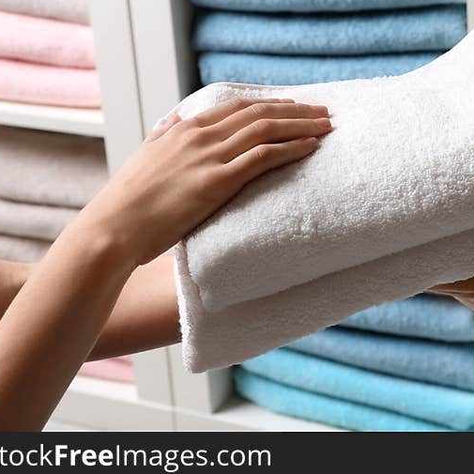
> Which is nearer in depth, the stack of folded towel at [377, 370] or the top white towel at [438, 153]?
The top white towel
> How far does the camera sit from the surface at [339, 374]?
About 1.9 m
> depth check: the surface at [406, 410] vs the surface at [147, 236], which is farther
The surface at [406, 410]
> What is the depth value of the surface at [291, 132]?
About 1.2 m
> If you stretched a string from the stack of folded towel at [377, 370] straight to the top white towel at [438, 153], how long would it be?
About 0.7 m
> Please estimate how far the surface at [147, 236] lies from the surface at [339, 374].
About 0.7 m
